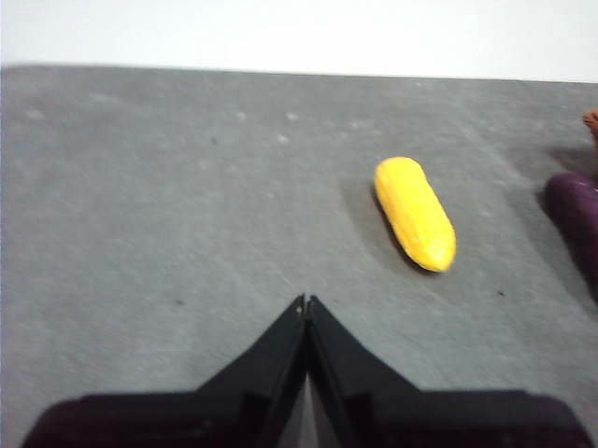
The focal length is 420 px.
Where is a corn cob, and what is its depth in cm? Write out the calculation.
Pixel: (416, 213)
Edge pixels: (390, 228), (440, 201)
Span in the image = sqrt((440 - 390)**2 + (228 - 201)**2) = 57 px
Real span ~ 4.3 cm
Depth = focal length * real span / span in the image = 420 * 4.3 / 57 = 31.7 cm
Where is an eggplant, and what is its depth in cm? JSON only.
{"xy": [578, 213], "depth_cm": 34.4}
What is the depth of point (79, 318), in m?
0.250
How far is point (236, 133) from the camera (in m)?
0.479
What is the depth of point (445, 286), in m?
0.300
